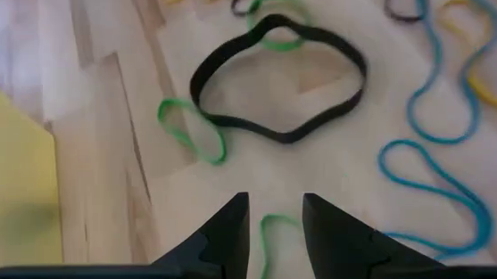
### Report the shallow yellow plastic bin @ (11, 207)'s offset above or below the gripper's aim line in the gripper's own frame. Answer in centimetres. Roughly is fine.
Down: 4 centimetres.

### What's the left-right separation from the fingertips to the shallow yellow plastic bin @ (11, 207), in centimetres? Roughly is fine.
Left: 17 centimetres.

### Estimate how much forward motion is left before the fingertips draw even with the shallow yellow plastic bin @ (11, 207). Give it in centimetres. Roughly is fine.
About 7 centimetres.

